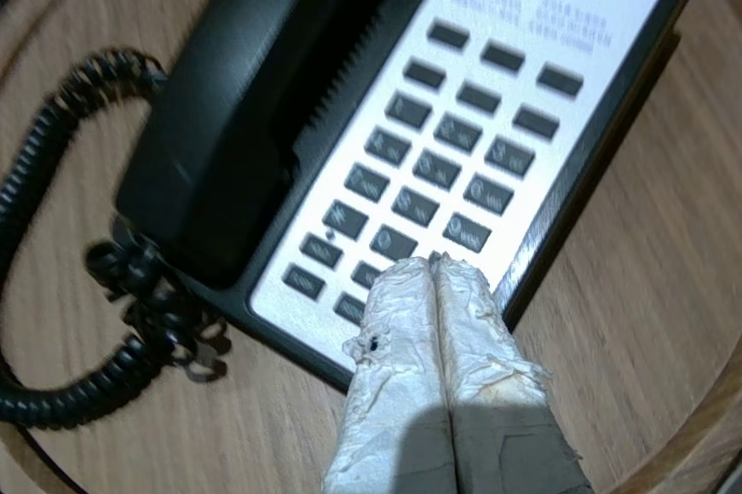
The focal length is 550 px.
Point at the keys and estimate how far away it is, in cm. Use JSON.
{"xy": [434, 162], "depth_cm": 19.1}
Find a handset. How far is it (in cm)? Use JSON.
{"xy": [238, 127], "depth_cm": 17.4}
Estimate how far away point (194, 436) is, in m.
0.216
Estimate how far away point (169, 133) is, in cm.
17.6
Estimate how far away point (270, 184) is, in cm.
19.2
